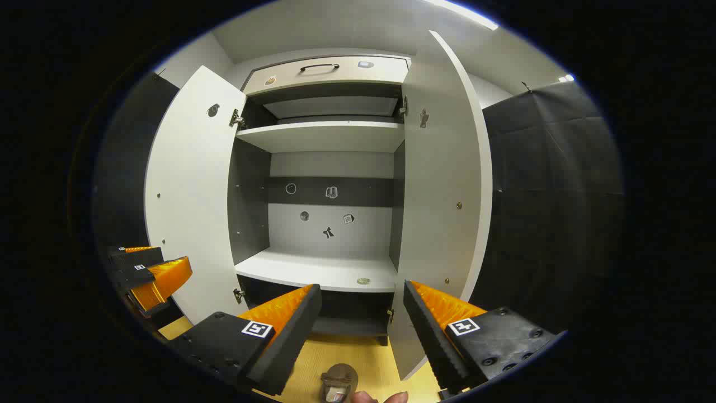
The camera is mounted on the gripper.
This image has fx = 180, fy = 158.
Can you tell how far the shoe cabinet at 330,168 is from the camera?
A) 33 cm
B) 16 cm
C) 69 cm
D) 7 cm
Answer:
C) 69 cm
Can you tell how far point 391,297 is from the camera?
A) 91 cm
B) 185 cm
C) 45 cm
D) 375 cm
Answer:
C) 45 cm
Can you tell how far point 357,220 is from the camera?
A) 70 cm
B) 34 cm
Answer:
A) 70 cm
